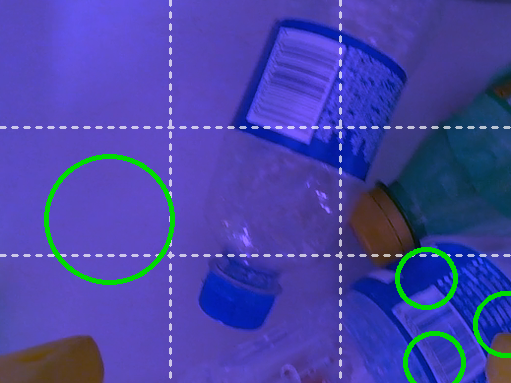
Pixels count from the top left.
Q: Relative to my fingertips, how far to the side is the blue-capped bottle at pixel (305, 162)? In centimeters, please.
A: 0.4 cm to the right.
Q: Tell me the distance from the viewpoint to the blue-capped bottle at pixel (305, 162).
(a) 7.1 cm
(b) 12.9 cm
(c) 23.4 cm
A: (b)
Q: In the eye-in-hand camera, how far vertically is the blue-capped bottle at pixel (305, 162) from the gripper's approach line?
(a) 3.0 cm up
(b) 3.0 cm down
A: (a)
